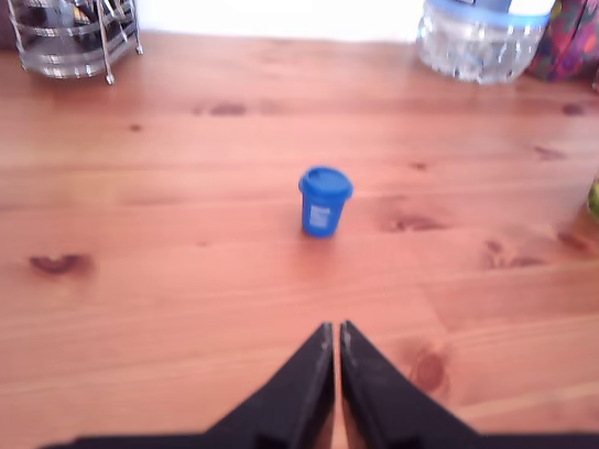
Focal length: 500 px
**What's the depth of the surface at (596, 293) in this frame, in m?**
Around 0.332m

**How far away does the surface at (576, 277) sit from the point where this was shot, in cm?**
Around 34.2cm

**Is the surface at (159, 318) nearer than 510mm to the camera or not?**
Yes

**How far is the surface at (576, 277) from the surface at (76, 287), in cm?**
Around 32.4cm

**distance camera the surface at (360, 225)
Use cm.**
Around 36.3cm

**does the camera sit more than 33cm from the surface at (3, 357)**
No

